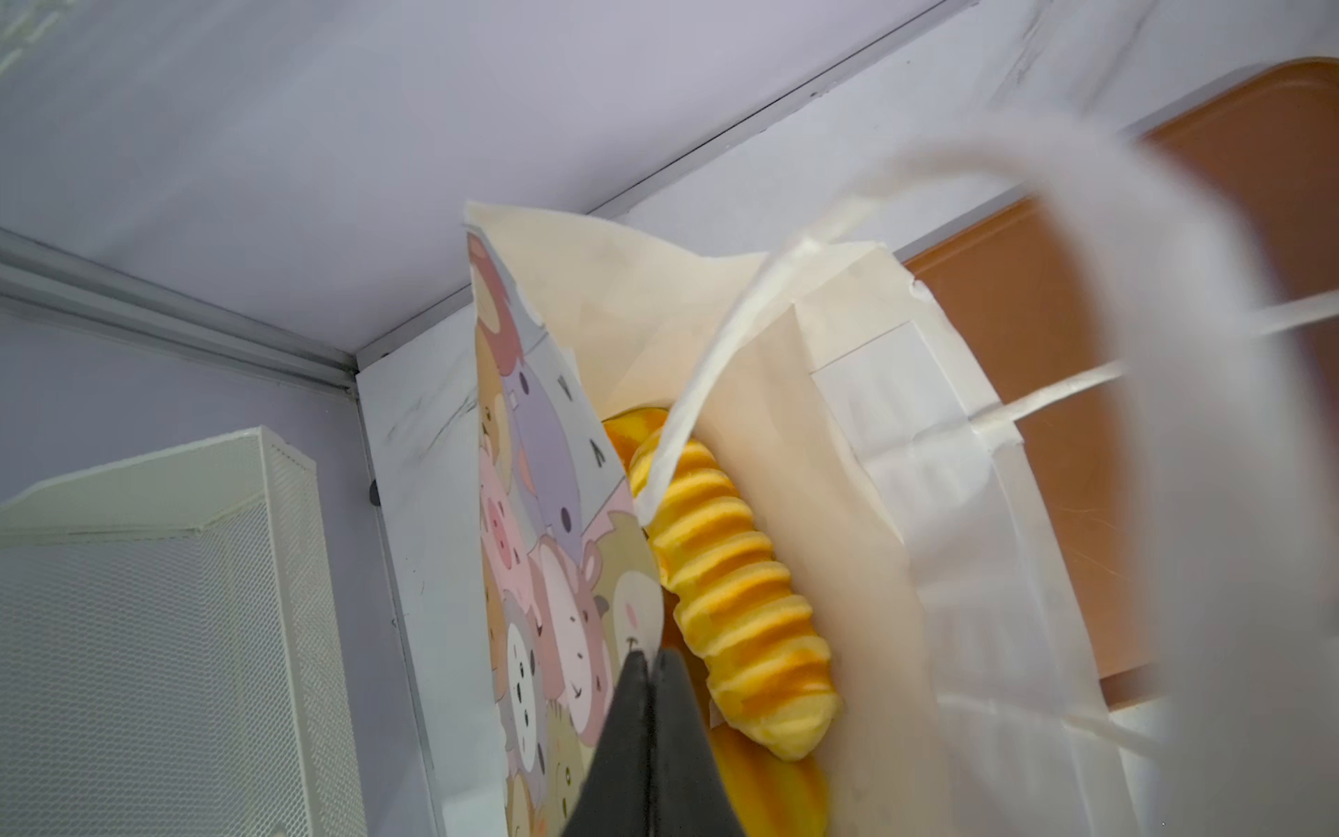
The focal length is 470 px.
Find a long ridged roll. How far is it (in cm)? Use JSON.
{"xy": [741, 614], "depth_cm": 19.9}
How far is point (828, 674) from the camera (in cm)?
20.5
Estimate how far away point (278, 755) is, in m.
0.27
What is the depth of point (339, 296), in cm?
42.4
